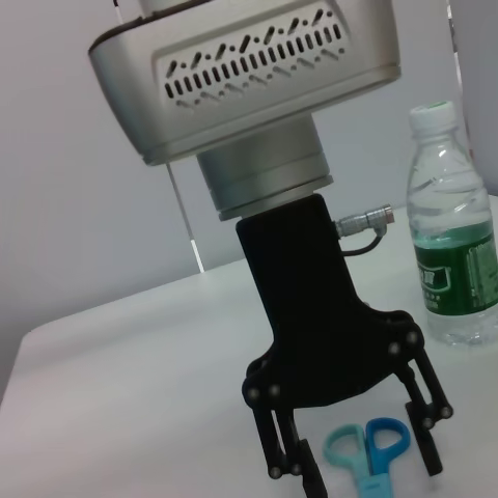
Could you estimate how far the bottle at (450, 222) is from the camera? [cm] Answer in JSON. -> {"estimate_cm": 43.7}
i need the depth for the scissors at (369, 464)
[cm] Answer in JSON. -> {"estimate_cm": 36.4}
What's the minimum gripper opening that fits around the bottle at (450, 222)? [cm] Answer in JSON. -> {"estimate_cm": 5.7}
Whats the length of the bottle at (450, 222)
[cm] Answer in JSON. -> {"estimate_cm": 17.6}
